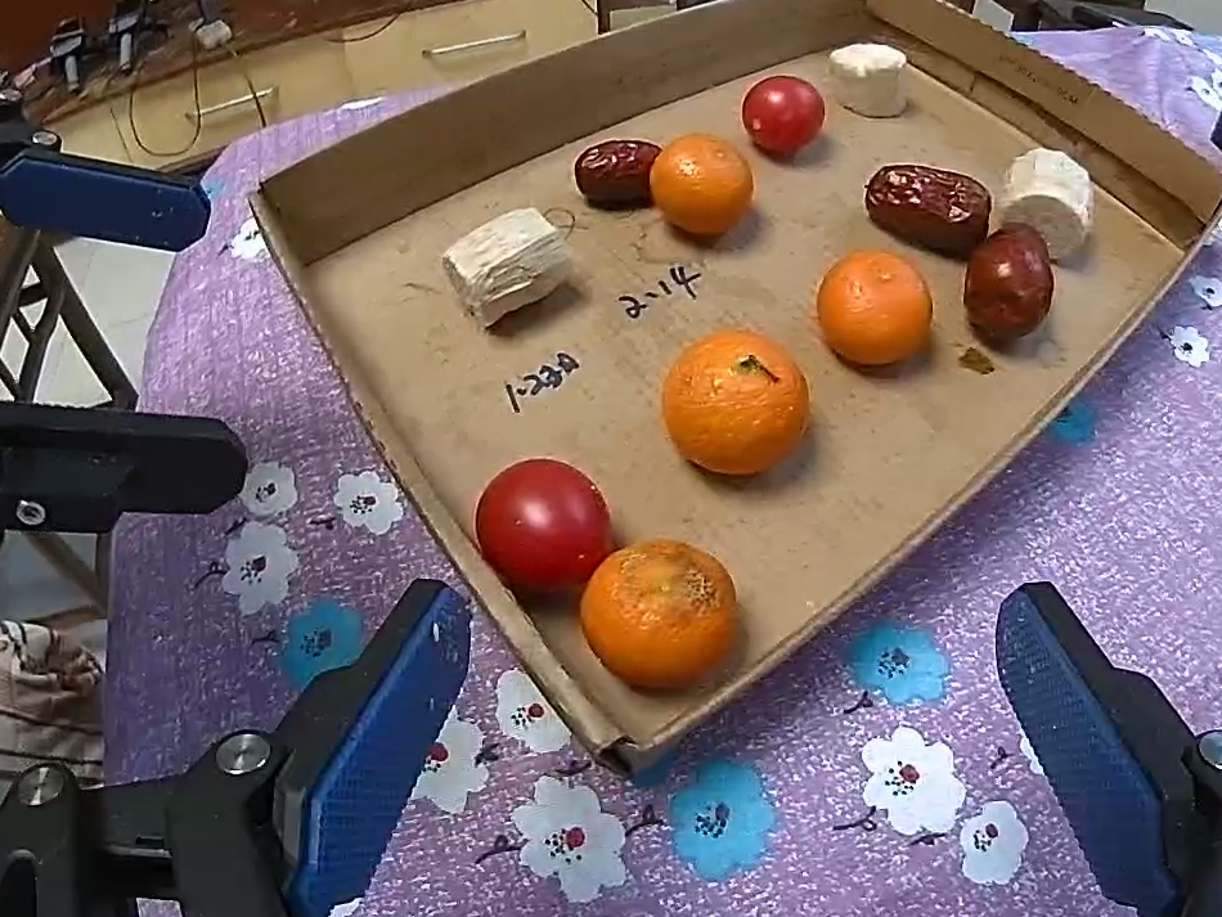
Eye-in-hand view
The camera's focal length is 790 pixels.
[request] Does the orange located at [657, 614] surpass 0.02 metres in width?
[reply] yes
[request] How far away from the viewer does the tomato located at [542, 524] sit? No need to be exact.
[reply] about 6 inches
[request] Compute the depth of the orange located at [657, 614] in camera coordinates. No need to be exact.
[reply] about 6 inches
